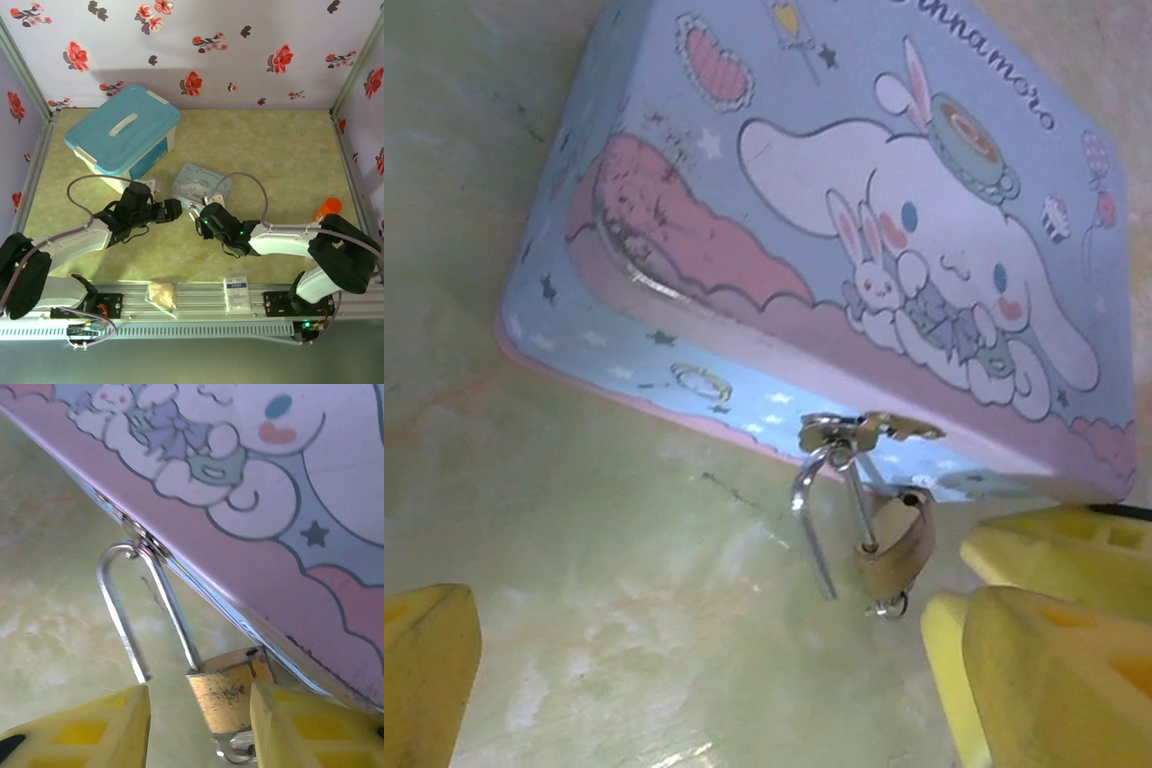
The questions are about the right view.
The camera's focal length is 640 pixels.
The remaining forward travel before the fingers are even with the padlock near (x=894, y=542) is 8 cm.
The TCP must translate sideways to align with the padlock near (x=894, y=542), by 5 cm right.
